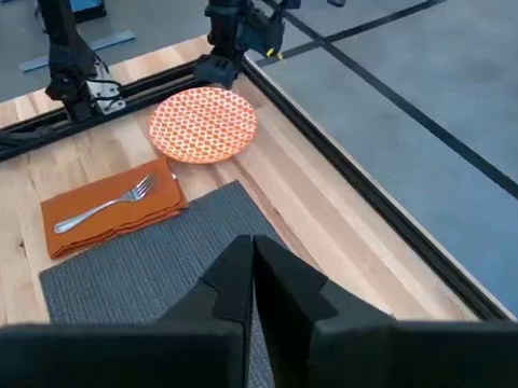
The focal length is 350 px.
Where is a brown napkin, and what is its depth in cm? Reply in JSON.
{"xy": [128, 216], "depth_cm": 58.2}
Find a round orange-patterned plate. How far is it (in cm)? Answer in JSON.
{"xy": [203, 123], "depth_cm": 70.6}
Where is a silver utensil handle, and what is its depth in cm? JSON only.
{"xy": [70, 222], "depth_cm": 58.2}
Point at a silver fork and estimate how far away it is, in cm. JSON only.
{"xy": [135, 194], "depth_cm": 60.6}
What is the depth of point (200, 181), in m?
0.631
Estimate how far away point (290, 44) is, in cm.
213.0
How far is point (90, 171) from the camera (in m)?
0.656
